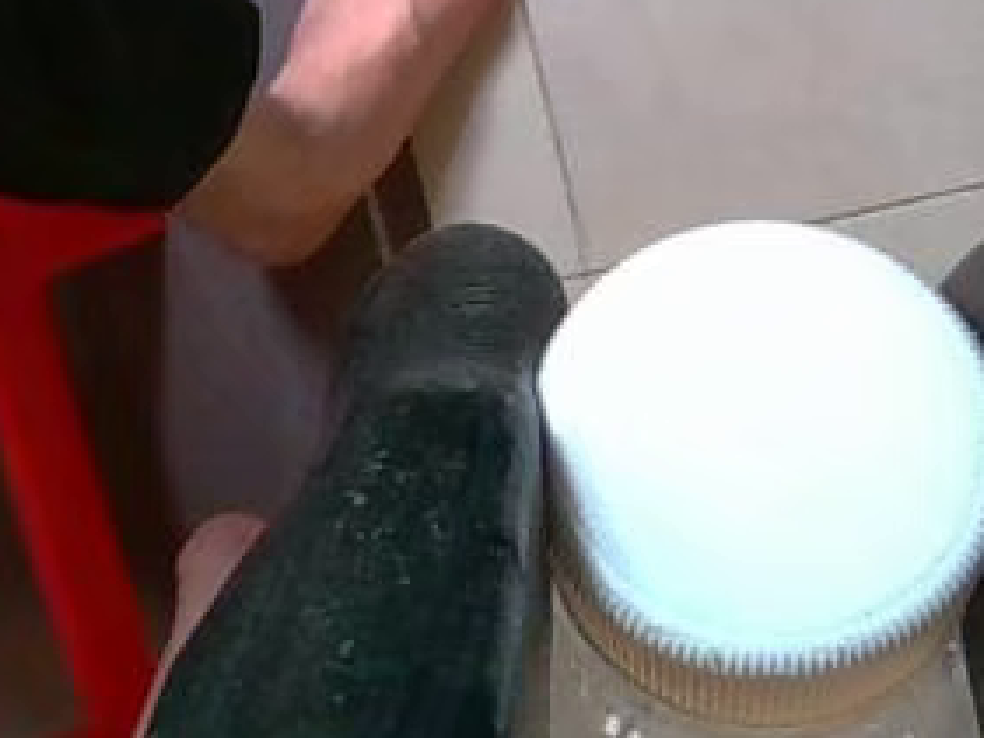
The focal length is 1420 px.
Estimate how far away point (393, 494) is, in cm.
6.6
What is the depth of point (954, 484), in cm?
7.6
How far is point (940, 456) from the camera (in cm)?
7.7
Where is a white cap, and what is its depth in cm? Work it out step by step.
Position in the image: (779, 421)
Edge pixels: (773, 225), (773, 722)
Apparent size = 722 − 225 = 497 px
True size ≈ 3.0 cm
Distance from the camera = focal length × true size / apparent size = 1420 × 3.0 / 497 = 8.6 cm
